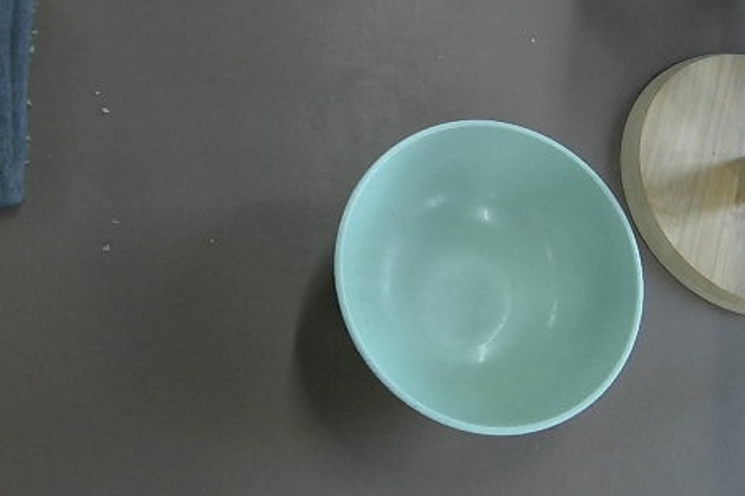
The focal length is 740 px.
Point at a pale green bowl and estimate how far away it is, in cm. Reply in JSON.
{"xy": [488, 278], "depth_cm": 35.7}
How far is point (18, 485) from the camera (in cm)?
30.5
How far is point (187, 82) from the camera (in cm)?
36.9
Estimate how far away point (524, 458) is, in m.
0.349
